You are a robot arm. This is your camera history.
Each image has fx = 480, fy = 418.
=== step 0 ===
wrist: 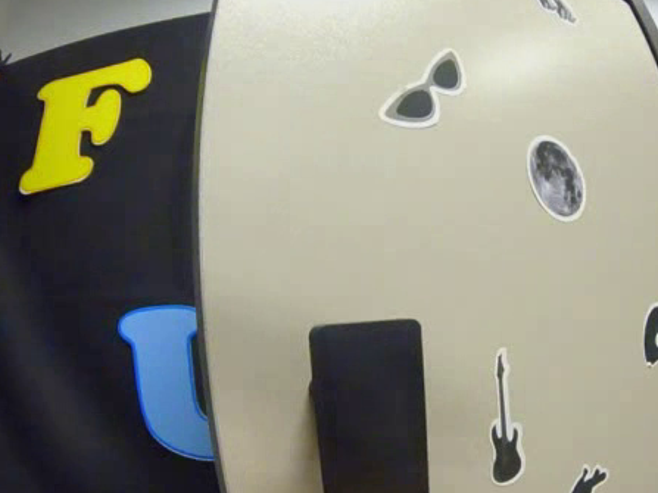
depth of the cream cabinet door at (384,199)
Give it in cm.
15.9 centimetres
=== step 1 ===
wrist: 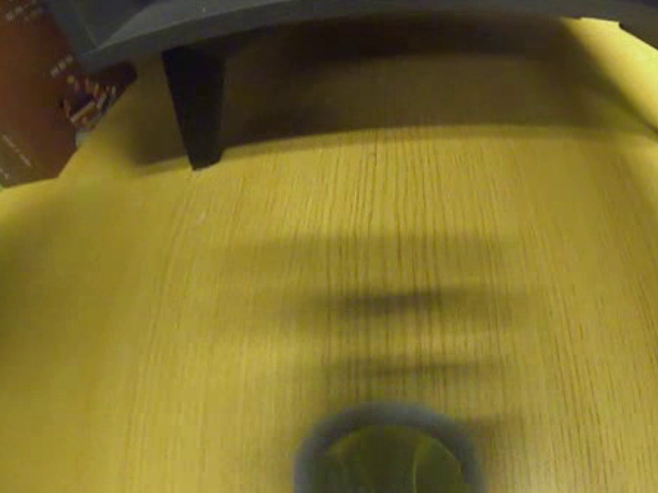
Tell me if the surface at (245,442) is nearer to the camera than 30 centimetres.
yes
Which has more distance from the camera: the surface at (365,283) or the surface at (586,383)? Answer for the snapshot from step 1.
the surface at (365,283)
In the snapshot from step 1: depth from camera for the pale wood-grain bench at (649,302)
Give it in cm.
16.8 centimetres
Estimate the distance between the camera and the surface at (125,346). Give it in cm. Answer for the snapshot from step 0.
64.8 centimetres
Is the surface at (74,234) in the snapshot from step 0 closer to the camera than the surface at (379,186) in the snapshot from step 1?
no
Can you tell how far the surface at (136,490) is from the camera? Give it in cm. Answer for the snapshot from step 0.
60.2 centimetres
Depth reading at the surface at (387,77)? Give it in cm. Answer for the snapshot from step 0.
17.2 centimetres
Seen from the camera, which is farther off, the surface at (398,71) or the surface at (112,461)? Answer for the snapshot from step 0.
the surface at (112,461)
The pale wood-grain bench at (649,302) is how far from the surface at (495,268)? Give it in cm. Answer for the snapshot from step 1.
6.9 centimetres
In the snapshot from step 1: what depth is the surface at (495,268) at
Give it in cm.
19.1 centimetres
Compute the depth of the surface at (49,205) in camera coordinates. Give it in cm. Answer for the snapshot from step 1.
28.4 centimetres
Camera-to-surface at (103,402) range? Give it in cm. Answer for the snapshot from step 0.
63.8 centimetres
